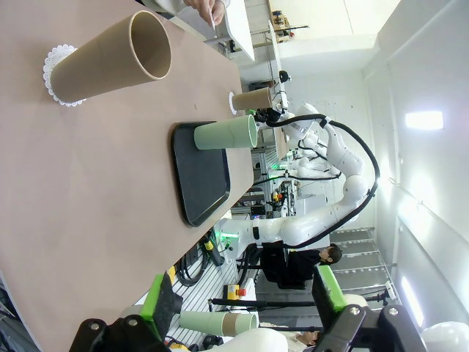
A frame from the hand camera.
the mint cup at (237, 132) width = 7 cm
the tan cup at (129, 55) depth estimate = 24 cm
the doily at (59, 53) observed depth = 29 cm
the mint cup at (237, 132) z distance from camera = 65 cm
